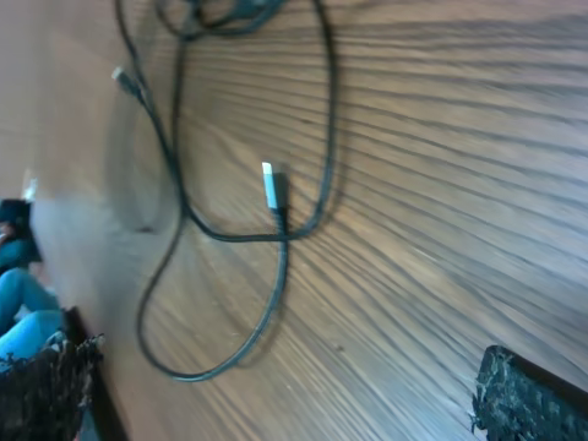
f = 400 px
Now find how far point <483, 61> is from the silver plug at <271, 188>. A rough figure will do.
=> about 5 in
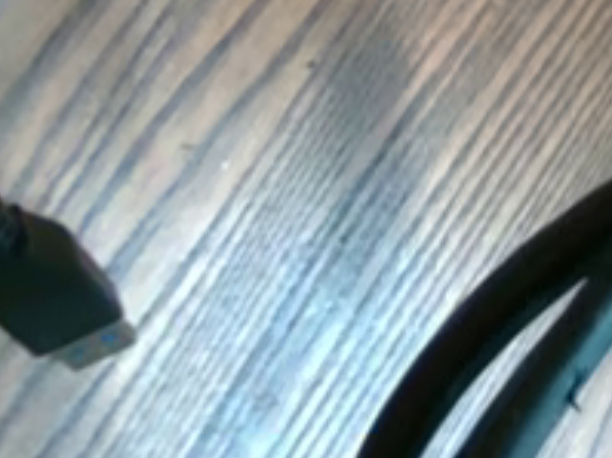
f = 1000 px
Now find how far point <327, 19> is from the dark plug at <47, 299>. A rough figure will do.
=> about 3 in
